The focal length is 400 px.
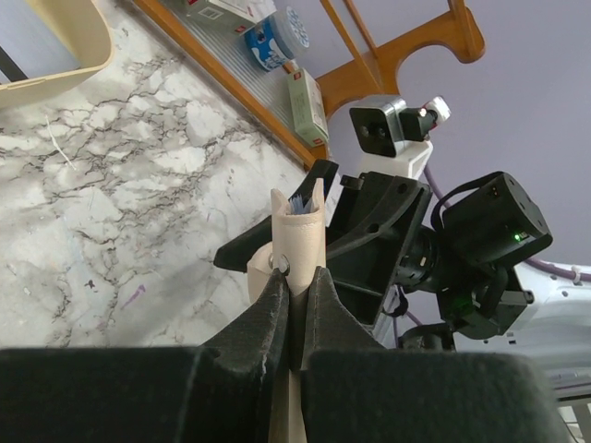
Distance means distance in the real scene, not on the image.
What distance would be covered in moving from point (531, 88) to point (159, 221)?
0.66m

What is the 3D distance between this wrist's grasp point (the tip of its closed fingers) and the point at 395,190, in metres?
0.13

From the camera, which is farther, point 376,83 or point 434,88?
point 434,88

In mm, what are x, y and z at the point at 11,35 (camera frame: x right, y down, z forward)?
(-178, -117, 263)

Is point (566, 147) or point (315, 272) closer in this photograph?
point (315, 272)

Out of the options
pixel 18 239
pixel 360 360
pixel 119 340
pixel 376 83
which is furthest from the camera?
pixel 376 83

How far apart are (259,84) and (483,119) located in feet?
1.37

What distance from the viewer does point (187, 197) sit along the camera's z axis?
37.8cm

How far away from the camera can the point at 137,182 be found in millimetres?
330

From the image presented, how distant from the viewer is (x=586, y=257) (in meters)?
0.68

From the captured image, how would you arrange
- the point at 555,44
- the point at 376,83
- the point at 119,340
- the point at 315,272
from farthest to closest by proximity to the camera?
the point at 555,44 → the point at 376,83 → the point at 119,340 → the point at 315,272

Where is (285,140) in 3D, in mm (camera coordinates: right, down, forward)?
(-13, -113, 565)

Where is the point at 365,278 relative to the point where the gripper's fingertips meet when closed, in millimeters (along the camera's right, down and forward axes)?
(42, 16, 108)

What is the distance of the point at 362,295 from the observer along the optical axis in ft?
0.83

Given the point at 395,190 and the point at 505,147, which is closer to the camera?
the point at 395,190

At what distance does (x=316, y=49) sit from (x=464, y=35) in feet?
0.84

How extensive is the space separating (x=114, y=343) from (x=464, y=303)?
276 mm

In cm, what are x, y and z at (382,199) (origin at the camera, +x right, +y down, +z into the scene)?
(5.6, -1.4, 25.4)

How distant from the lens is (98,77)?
0.33 meters

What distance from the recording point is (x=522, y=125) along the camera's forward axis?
685 mm

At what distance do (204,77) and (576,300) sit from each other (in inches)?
17.89

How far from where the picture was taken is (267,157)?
546 mm

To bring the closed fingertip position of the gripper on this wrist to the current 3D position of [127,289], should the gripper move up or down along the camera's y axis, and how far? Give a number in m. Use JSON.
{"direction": "down", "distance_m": 0.028}

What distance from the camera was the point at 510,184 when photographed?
0.29 metres

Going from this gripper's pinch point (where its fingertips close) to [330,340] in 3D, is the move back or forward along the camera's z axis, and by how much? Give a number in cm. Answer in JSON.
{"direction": "back", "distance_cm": 6.8}

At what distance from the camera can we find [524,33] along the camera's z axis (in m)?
0.66

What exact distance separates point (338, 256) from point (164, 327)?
15.2cm
